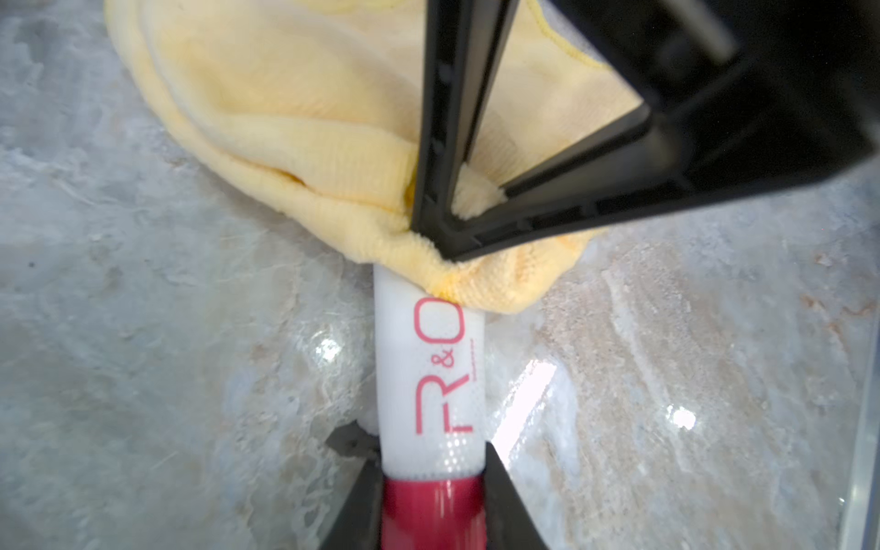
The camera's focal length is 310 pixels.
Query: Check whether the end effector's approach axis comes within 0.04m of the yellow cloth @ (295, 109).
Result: No.
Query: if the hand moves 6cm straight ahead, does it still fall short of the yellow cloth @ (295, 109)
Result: No.
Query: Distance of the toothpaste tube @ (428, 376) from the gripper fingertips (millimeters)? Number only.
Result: 31
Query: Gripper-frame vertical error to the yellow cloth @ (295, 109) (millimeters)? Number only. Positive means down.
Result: -88
